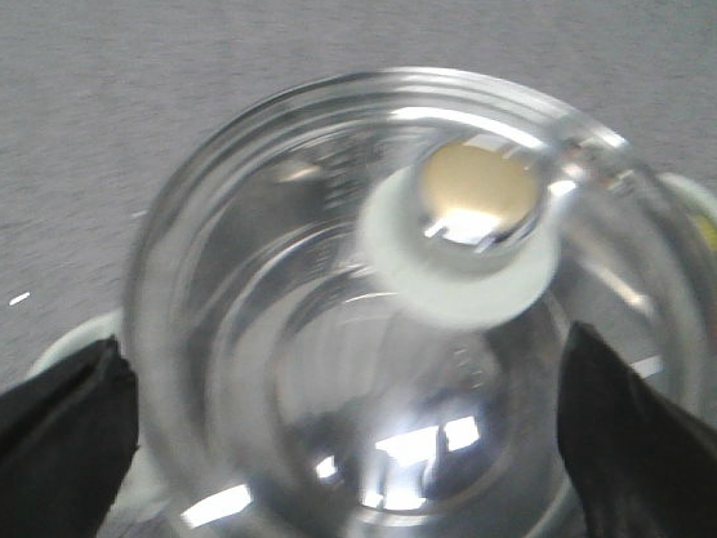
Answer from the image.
Check the photo: how much farther is the surface at [134, 50] than the surface at [239, 537]?
A. 0.166 meters B. 0.573 meters C. 0.308 meters D. 1.065 meters
C
camera to the surface at [129, 532] longer than camera to the surface at [72, 26]?
A. Yes B. No
B
What's the camera depth reading for the surface at [146, 105]?
A. 0.476 meters B. 0.313 meters C. 0.207 meters
A
From this vantage point, how far off is the surface at [662, 130]?
A. 0.516 meters B. 2.087 meters C. 1.038 meters
A
In this photo, does the surface at [105, 160] lie less than 1 meter from the point the shot was taken from?
A. No B. Yes
B
